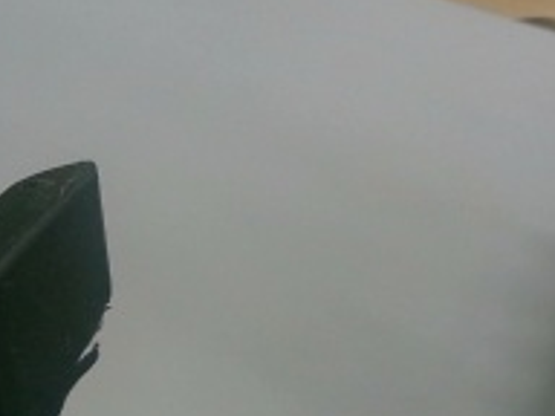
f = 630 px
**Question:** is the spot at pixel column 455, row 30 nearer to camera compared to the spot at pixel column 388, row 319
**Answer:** no

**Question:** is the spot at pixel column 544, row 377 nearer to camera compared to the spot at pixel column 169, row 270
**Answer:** yes

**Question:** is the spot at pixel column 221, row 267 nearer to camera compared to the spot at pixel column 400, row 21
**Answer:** yes

